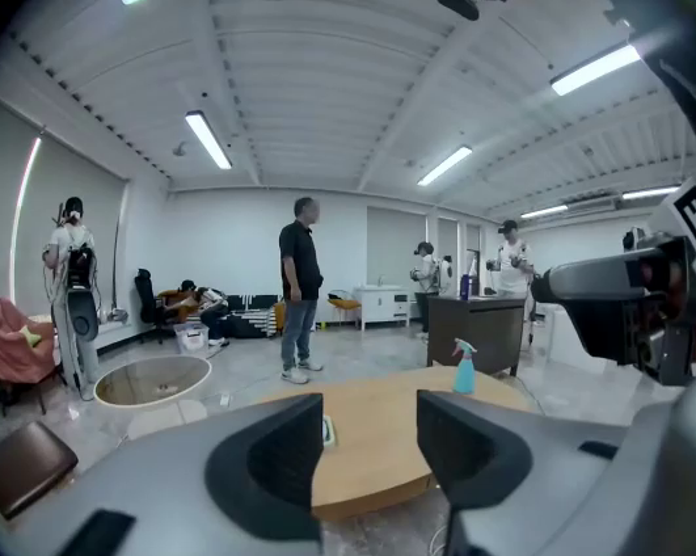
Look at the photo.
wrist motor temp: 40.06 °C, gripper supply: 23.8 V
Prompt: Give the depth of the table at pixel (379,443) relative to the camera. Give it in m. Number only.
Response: 0.38

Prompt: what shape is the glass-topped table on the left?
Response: Round

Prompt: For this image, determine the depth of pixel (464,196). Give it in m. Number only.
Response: 3.85

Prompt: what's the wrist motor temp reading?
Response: The wrist motor temp is 40.06 °C.

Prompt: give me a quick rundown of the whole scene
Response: It's a large white room with a shiny grey floor and strip lights on the ceiling, seen past the dark jaws of a gripper. Several people are around the room, some wearing headsets, with a man in a dark shirt and jeans standing near the middle. There are tables, chairs and a dark desk, plus a white cabinet by the back wall.

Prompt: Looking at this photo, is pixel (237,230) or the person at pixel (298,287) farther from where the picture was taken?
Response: pixel (237,230)

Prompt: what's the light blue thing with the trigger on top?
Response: A spray bottle

